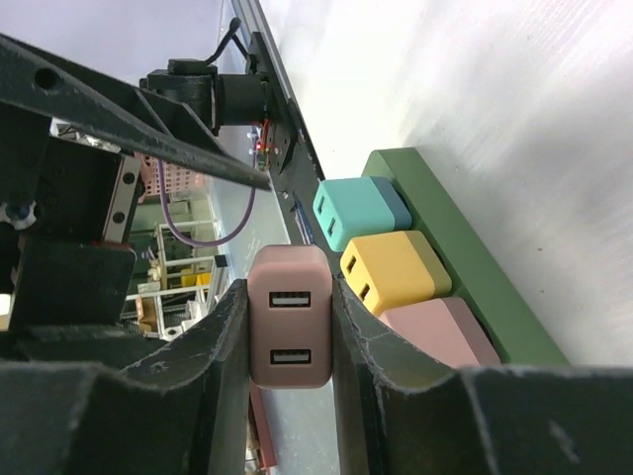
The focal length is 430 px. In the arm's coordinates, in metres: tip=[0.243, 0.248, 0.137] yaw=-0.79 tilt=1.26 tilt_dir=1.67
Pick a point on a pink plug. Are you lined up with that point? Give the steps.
Pink plug: at (290, 332)
Going straight down, the gripper lands at: (555, 248)
Offset right in the image ≈ 0.022 m (as if seen from straight overhead; perspective puts the point's pixel left of the landing spot)
Offset up in the image ≈ -0.005 m
Image right, in the arm's axes = (cos(yaw), sin(yaw)) = (cos(-0.79), sin(-0.79)) = (0.704, -0.710)
Image up, in the arm's axes = (-sin(yaw), cos(yaw)) = (0.710, 0.704)
Move = offset right × image right + offset up × image up = 0.022 × (0.704, -0.710) + (-0.005) × (0.710, 0.704) = (0.012, -0.019) m
Target = tip + move = (0.243, 0.248) + (0.012, -0.019) = (0.255, 0.229) m
Distance to move = √(0.012² + (-0.019)²) = 0.022 m
Lined up (within 0.02 m)? 0.022 ≥ 0.02, so no
